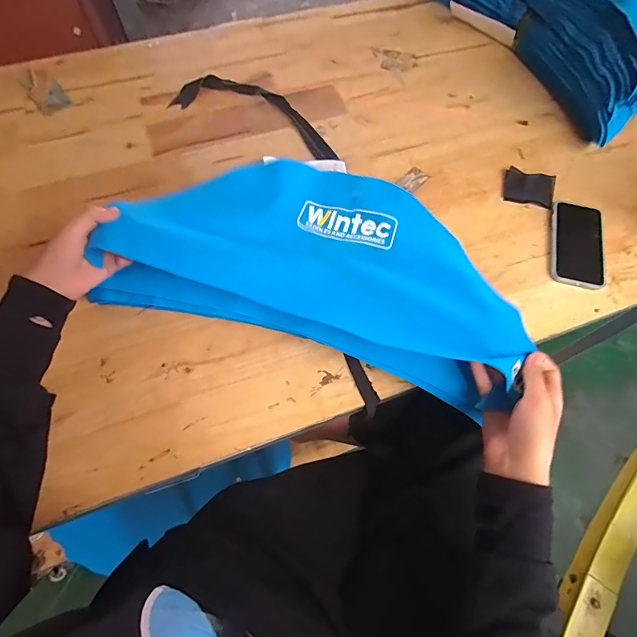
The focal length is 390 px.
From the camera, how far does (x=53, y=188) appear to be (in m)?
0.585

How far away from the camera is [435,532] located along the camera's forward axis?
0.429 meters

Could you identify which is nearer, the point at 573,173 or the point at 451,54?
the point at 573,173

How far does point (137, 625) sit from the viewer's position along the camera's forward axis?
24.4 cm

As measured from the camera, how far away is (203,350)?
497 millimetres

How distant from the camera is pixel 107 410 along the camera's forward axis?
46.3 centimetres

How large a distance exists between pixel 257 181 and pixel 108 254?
0.637 feet

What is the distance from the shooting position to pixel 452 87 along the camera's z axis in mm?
719

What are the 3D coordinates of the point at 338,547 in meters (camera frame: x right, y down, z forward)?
(0.024, 0.268, 0.453)

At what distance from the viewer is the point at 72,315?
502mm

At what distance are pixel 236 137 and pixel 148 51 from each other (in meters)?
0.270

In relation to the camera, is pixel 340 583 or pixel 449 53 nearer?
pixel 340 583

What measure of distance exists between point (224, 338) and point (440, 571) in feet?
1.181

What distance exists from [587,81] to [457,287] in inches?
19.45

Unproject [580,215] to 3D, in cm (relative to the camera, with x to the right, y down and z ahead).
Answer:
(40.3, -15.9, 59.6)

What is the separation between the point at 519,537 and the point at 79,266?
0.507 m

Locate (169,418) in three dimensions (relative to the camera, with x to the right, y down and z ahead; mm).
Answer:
(-178, 119, 461)

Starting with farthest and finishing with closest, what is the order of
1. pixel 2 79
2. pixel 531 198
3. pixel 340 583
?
pixel 2 79
pixel 531 198
pixel 340 583

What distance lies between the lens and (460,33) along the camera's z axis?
0.793 metres

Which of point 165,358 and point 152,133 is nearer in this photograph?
point 165,358

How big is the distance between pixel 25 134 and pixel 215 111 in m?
0.306

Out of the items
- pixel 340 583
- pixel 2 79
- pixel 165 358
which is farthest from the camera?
pixel 2 79

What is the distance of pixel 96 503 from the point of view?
0.423m
